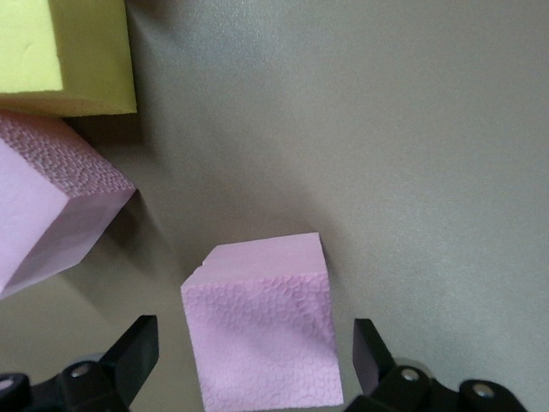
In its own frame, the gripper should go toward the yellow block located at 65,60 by 7.4 cm to the left and 12.4 cm up.
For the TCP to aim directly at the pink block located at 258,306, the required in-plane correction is 0.3 cm to the right and 2.8 cm up.
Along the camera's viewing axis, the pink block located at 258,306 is 12.8 cm out.
